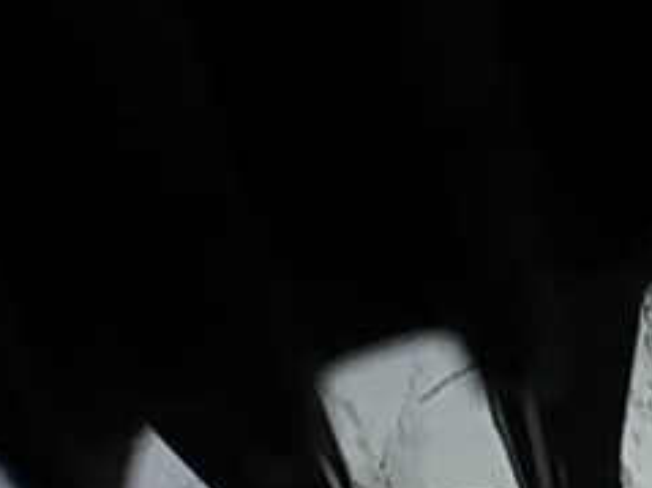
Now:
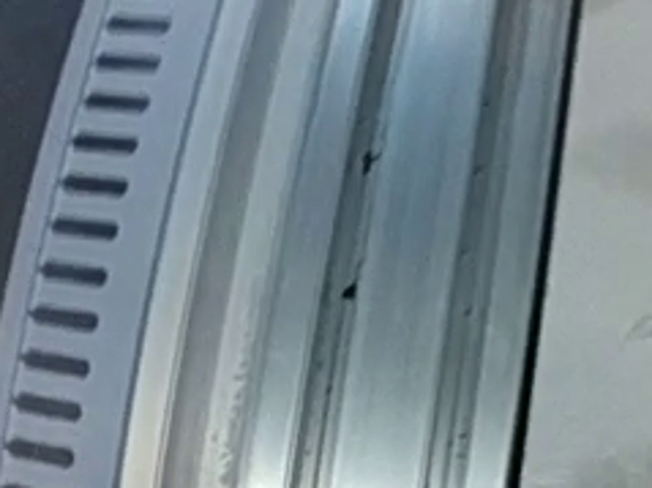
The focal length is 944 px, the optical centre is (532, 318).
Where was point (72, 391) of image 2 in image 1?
out of view
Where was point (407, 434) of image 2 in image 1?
out of view
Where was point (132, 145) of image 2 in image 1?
out of view
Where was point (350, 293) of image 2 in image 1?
out of view
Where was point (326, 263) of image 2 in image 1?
out of view
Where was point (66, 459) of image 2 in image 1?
out of view
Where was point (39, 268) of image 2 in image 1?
out of view
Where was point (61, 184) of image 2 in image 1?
out of view
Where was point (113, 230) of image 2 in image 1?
out of view
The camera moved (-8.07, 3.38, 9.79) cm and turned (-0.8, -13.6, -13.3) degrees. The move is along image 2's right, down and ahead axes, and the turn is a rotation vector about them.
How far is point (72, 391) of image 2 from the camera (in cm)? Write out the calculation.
Same point in image 1: out of view, so can't triangulate
Depth by eye ≈ 20.0 cm
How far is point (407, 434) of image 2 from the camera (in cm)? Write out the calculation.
Same point in image 1: out of view, so can't triangulate
Depth by eye ≈ 20.4 cm
